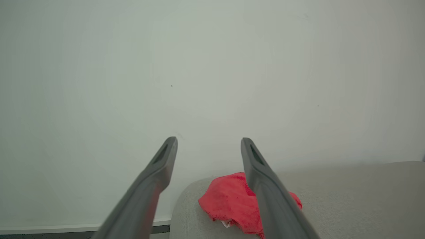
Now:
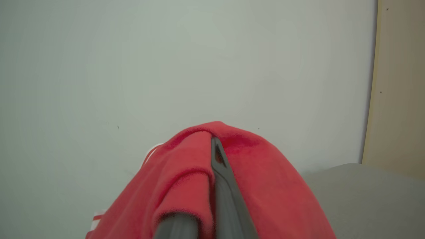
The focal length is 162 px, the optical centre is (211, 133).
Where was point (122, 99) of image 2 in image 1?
[170, 53]
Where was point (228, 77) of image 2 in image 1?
[287, 36]
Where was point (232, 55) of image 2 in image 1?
[295, 10]
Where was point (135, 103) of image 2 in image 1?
[184, 60]
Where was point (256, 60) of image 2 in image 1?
[322, 19]
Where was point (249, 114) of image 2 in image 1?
[304, 84]
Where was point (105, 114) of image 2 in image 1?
[152, 68]
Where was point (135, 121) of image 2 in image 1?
[182, 79]
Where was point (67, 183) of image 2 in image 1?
[114, 135]
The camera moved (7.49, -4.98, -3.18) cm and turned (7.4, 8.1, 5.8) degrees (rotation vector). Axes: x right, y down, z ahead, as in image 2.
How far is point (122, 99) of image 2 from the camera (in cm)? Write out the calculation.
Match in image 1: (170, 53)
Lens distortion: small
Without the rotation = (170, 53) rotated by (-7.4, -8.1, -5.8) degrees = (140, 80)
Parallax in y = 80 - 99 = -19 px
Pixels from centre = 80 - 133 = -53 px
Depth = (focal length · move down - pixels from centre · move ahead) / parallax = (162 · (-4.98) - (-53) · (-3.18)) / (-19) = (-806.76 - 168.54) / (-19) = -975.3 / (-19) = 51.3 cm
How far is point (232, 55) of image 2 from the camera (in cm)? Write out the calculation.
Match in image 1: (295, 10)
Lens distortion: too large to triangulate
Depth by eye ≈ 60.3 cm
